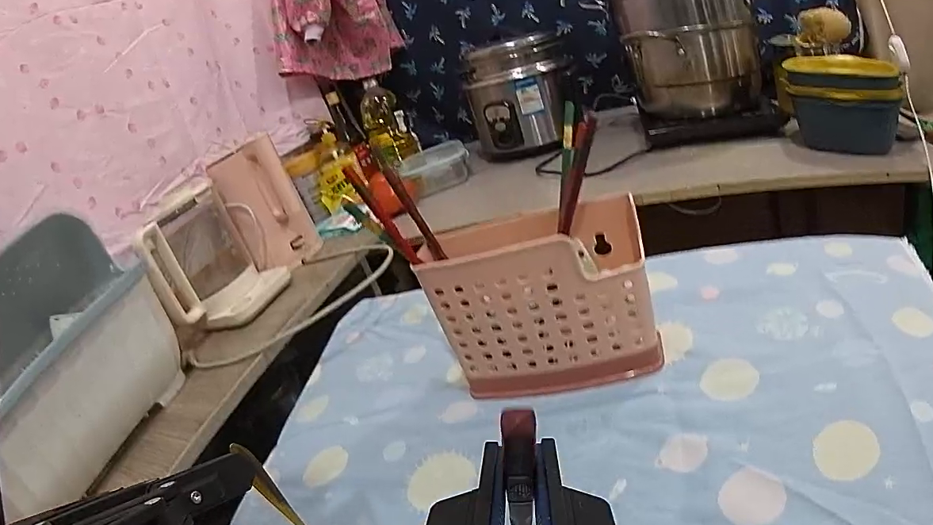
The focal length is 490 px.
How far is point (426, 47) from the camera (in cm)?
115.8
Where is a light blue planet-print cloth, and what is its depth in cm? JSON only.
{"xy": [820, 435], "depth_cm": 30.8}
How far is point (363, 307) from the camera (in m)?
0.702
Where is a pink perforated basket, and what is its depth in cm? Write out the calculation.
Location: (538, 310)
Edges: (440, 323), (647, 282)
Size in pixels = sqrt((647 - 440)^2 + (323 - 282)^2) = 211 px
True size ≈ 18.0 cm
Depth = focal length * true size / size in pixels = 490 * 18.0 / 211 = 41.8 cm
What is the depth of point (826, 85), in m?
0.580
